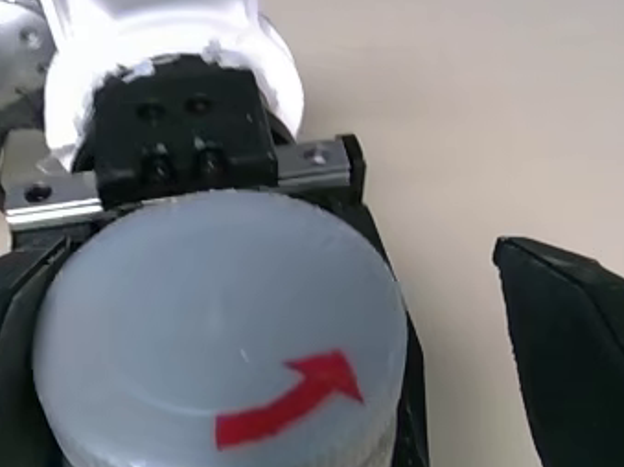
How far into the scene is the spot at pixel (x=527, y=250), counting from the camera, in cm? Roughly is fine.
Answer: 12cm
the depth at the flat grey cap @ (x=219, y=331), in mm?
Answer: 103mm
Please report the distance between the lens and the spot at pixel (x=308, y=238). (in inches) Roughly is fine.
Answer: 5in
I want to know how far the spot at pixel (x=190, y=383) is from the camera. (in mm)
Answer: 97mm
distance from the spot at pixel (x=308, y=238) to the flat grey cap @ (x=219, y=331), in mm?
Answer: 22mm
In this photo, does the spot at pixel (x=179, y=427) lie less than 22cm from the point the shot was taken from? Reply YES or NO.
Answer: YES
